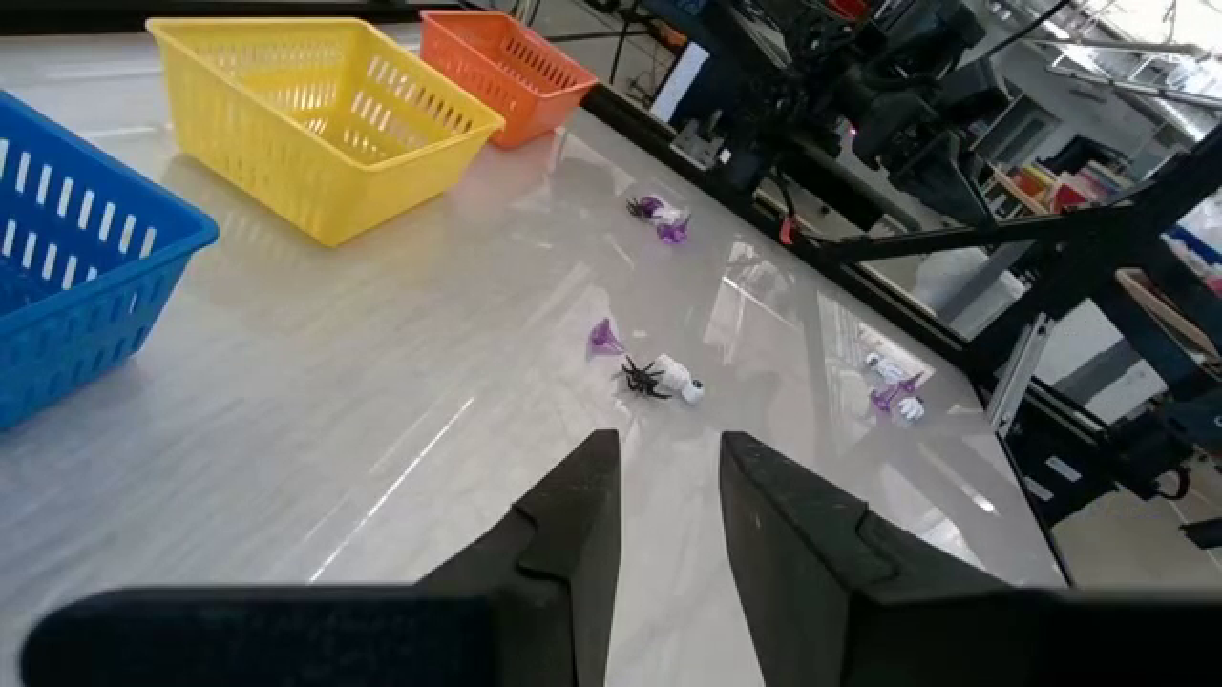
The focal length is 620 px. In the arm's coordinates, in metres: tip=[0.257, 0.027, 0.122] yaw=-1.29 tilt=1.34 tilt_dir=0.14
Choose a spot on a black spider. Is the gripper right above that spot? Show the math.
Black spider: at (642, 380)
Where the gripper would land: below the image
Offset right in the image: about 0.076 m
Offset up in the image: about 0.205 m
Image right, in the arm's axes = (cos(yaw), sin(yaw)) = (cos(-1.29), sin(-1.29)) = (0.277, -0.961)
Image up, in the arm's axes = (-sin(yaw), cos(yaw)) = (0.961, 0.277)
Move = offset right * image right + offset up * image up = 0.076 * (0.277, -0.961) + 0.205 * (0.961, 0.277) = (0.218, -0.016) m
Target = tip + move = (0.257, 0.027) + (0.218, -0.016) = (0.475, 0.011) m
Distance to move = sqrt(0.218^2 + (-0.016)^2) = 0.219 m
Lined up (within 0.02 m)? 0.219 >= 0.02, so no
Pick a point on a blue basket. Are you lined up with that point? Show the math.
Blue basket: at (104, 237)
Where the gripper would land: below the image
Offset right in the image: about -0.151 m
Offset up in the image: about 0.105 m
Image right, in the arm's axes = (cos(yaw), sin(yaw)) = (cos(-1.29), sin(-1.29)) = (0.277, -0.961)
Image up, in the arm's axes = (-sin(yaw), cos(yaw)) = (0.961, 0.277)
Move = offset right * image right + offset up * image up = -0.151 * (0.277, -0.961) + 0.105 * (0.961, 0.277) = (0.059, 0.174) m
Target = tip + move = (0.257, 0.027) + (0.059, 0.174) = (0.316, 0.201) m
Distance to move = sqrt(0.059^2 + 0.174^2) = 0.184 m
Lined up (within 0.02 m)? 0.184 >= 0.02, so no
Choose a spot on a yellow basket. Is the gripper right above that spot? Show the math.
Yellow basket: at (319, 115)
Where the gripper would land: below the image
Offset right in the image: about -0.158 m
Offset up in the image: about 0.317 m
Image right, in the arm's axes = (cos(yaw), sin(yaw)) = (cos(-1.29), sin(-1.29)) = (0.277, -0.961)
Image up, in the arm's axes = (-sin(yaw), cos(yaw)) = (0.961, 0.277)
Move = offset right * image right + offset up * image up = -0.158 * (0.277, -0.961) + 0.317 * (0.961, 0.277) = (0.261, 0.240) m
Target = tip + move = (0.257, 0.027) + (0.261, 0.240) = (0.518, 0.267) m
Distance to move = sqrt(0.261^2 + 0.240^2) = 0.355 m
Lined up (within 0.02 m)? 0.355 >= 0.02, so no
